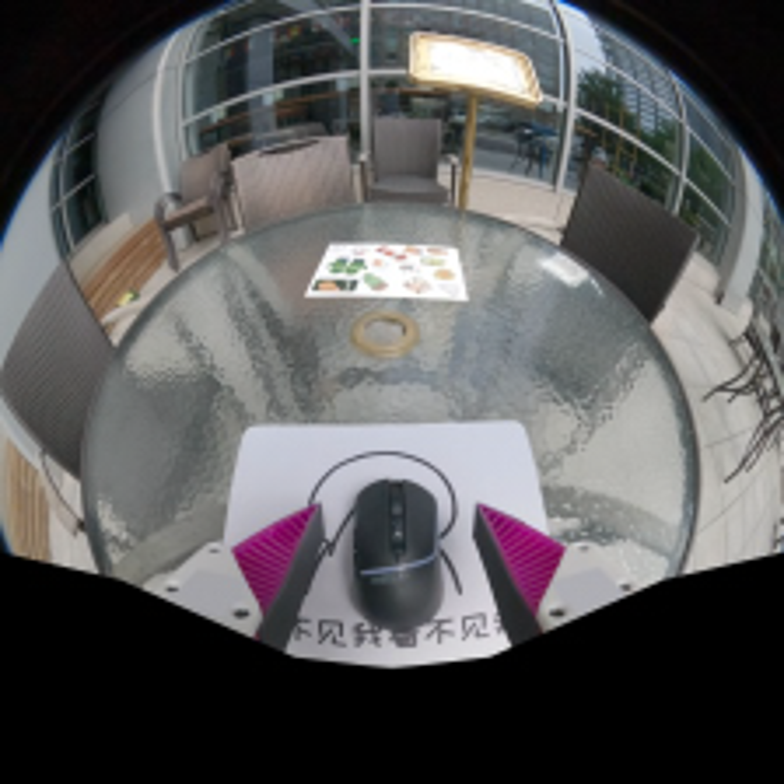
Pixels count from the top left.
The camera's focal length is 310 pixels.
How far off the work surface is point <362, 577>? Its height is 39 mm.
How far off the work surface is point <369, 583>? Its height is 39 mm.
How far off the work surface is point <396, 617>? It's 33 mm up.
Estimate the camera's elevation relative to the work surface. The camera is at 240 mm.
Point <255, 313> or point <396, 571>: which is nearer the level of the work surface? It's point <255, 313>.
